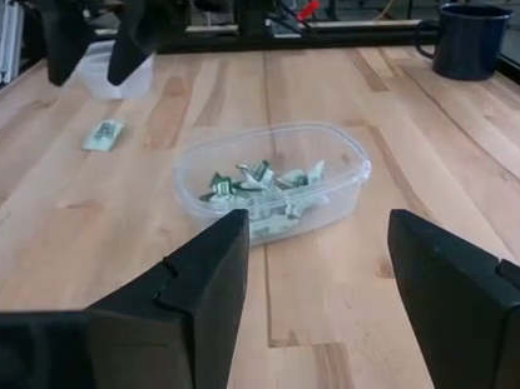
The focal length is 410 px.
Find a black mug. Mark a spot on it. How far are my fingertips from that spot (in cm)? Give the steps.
Where the fingertips would meet: pixel (330, 230), depth ≈ 10.9 cm
Black mug: pixel (471, 28), depth ≈ 54.3 cm
Ahead = object depth - fingertip depth = 54.3 - 10.9 = 43.4 cm
Right of the fingertips ≈ 23.2 cm
Down from the fingertips ≈ -19.8 cm
Straight-line distance = √(ahead² + right² + down²) = √(43.4² + 23.2² + (-19.8)²) = 53.0 cm
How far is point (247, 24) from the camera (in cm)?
69.3
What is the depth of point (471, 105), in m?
0.502
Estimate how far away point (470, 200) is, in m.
0.342
